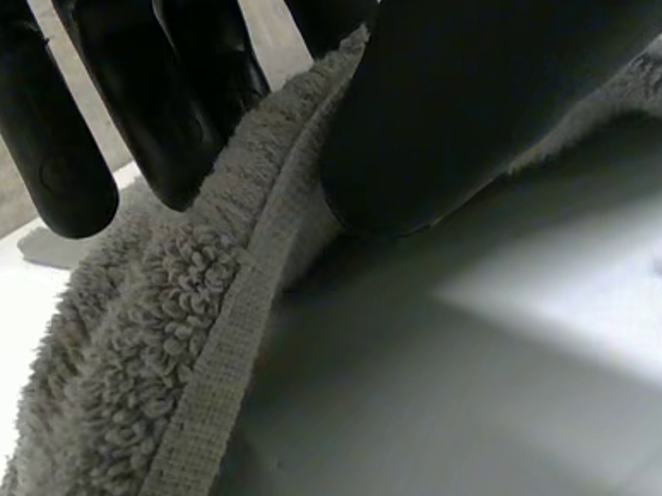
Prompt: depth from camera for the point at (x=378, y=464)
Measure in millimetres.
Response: 113 millimetres.

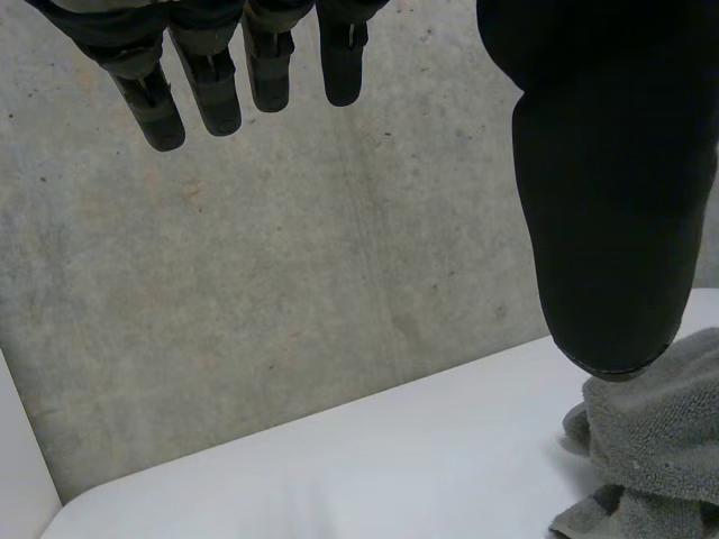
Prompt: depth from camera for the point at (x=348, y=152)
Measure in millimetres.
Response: 722 millimetres.

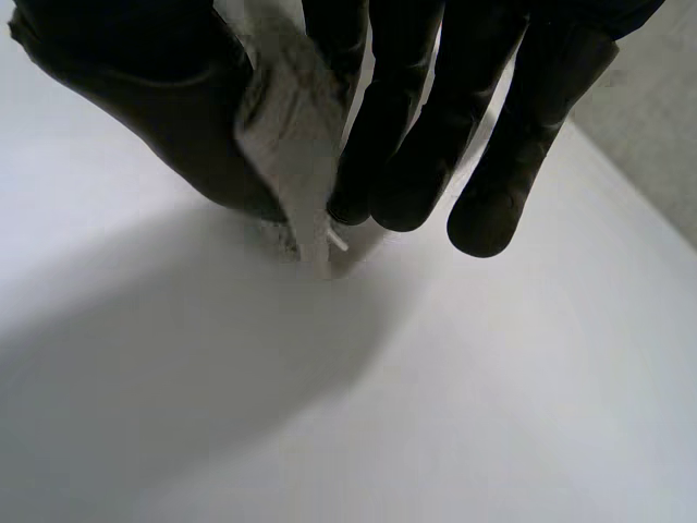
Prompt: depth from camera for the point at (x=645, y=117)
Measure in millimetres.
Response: 569 millimetres.

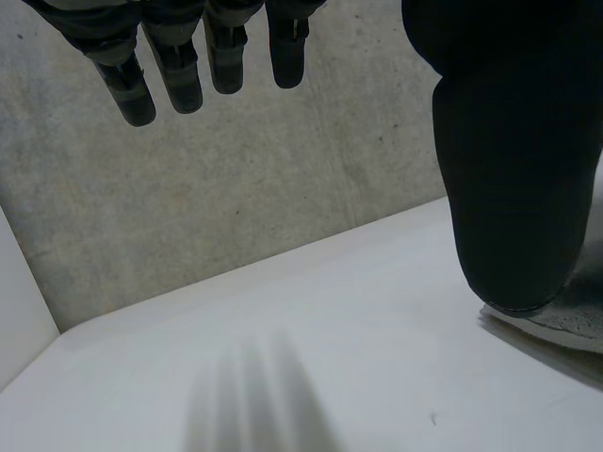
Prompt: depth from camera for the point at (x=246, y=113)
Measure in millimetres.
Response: 665 millimetres.

